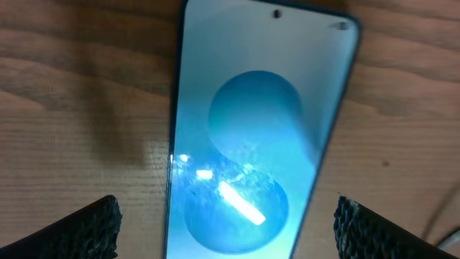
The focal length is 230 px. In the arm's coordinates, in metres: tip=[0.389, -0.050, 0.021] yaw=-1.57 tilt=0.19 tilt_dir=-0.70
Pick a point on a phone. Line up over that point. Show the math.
Phone: pixel (266, 51)
Spot straight below the gripper: (223, 178)
Offset right in the image ≈ 0.019 m
Offset up in the image ≈ 0.062 m
Image right, in the arm's axes = (cos(yaw), sin(yaw)) = (cos(-1.57), sin(-1.57)) = (0.001, -1.000)
Image up, in the arm's axes = (-sin(yaw), cos(yaw)) = (1.000, 0.001)
Move = offset right × image right + offset up × image up = 0.019 × (0.001, -1.000) + 0.062 × (1.000, 0.001) = (0.062, -0.019) m
Target = tip + move = (0.389, -0.050) + (0.062, -0.019) = (0.451, -0.069) m
Length of the move = √(0.062² + (-0.019)²) = 0.065 m
Lined up before the move (within 0.02 m)? 0.065 ≥ 0.02, so no
